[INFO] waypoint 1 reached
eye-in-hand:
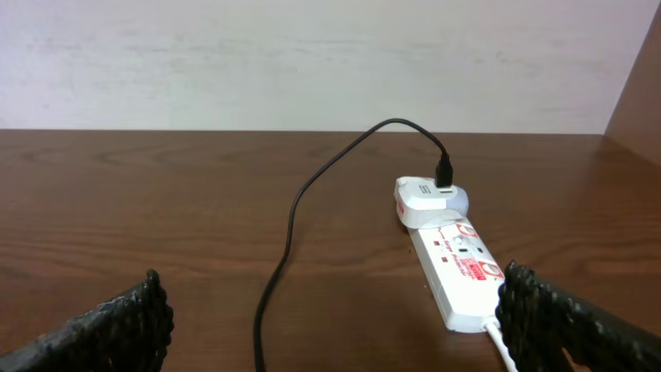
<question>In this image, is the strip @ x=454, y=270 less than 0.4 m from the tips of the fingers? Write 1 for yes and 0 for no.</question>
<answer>1</answer>
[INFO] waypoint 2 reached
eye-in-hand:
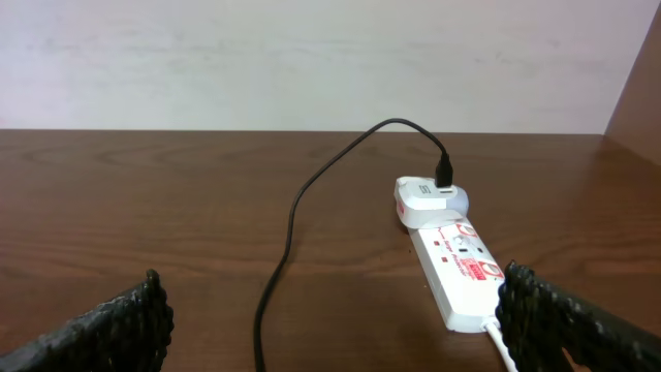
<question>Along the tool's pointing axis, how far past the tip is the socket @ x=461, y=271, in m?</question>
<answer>0.168 m</answer>
